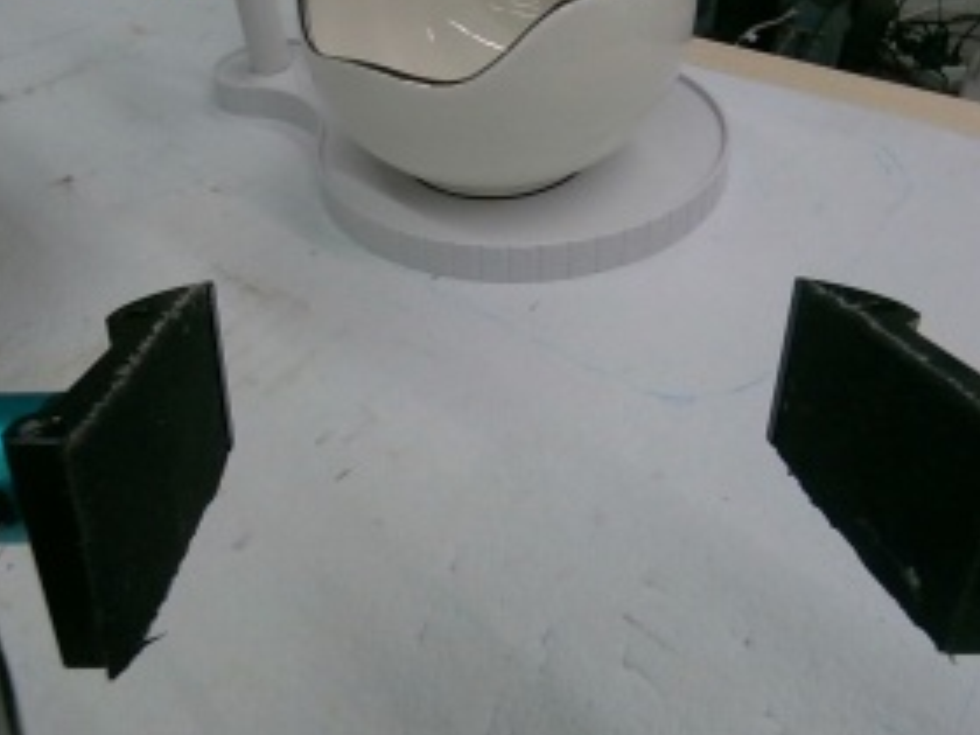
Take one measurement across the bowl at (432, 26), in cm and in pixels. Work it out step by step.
Real size ≈ 11.7 cm
Opposite edges: (313, 73), (677, 73)
Size in the image = 677 - 313 = 364 px
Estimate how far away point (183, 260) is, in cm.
28.9
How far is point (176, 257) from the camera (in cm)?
29.0
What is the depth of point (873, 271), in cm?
25.4
